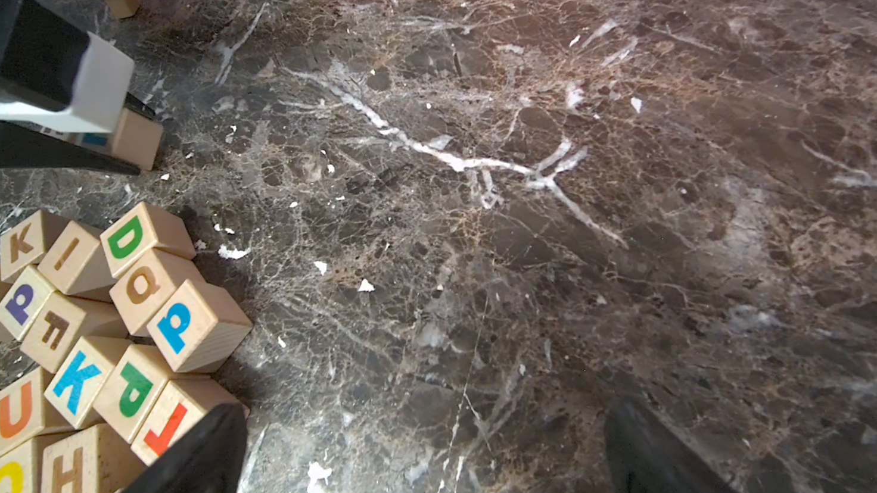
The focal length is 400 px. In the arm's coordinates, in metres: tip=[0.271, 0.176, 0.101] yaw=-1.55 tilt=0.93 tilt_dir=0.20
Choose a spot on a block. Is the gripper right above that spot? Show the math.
Block: pixel (199, 325)
Spot straight below the gripper: (468, 410)
Error right in the image ≈ -0.120 m
Error up in the image ≈ 0.033 m
Image right, in the arm's axes = (cos(yaw), sin(yaw)) = (cos(-1.55), sin(-1.55)) = (0.021, -1.000)
Image up, in the arm's axes = (-sin(yaw), cos(yaw)) = (1.000, 0.021)
Move = error right × image right + error up × image up = -0.120 × (0.021, -1.000) + 0.033 × (1.000, 0.021) = (0.030, 0.121) m
Goal = tip + move = (0.271, 0.176) + (0.030, 0.121) = (0.301, 0.297) m
Length of the move = √(0.030² + 0.121²) = 0.125 m
Lined up (within 0.02 m)? 0.125 ≥ 0.02, so no
